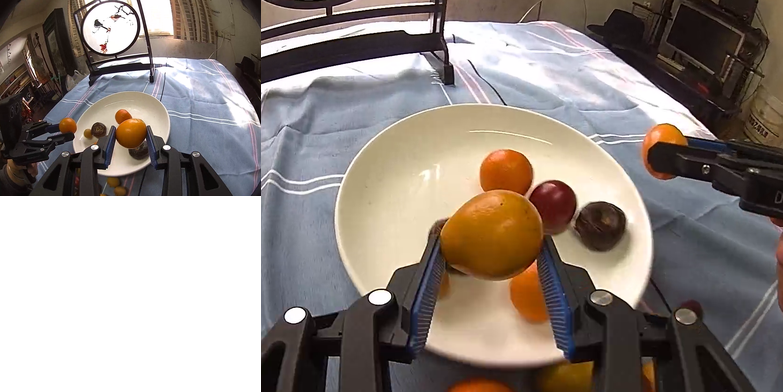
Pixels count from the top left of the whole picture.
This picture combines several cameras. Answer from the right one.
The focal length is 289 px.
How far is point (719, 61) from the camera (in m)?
1.027
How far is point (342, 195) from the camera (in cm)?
19.7
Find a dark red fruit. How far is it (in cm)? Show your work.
Pixel: (553, 202)
Endpoints: (544, 181), (567, 228)
Apparent size = √((567 - 544)² + (228 - 181)²) = 52 px
Actual size ≈ 4.2 cm
Distance from the camera = focal length × actual size / apparent size = 289 × 4.2 / 52 = 23.3 cm
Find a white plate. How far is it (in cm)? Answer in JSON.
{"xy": [399, 193], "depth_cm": 24.1}
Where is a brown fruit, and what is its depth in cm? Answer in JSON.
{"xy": [600, 227], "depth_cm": 21.7}
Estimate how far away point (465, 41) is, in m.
0.551
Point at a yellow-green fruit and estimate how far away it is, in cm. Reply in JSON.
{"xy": [564, 382], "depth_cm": 12.7}
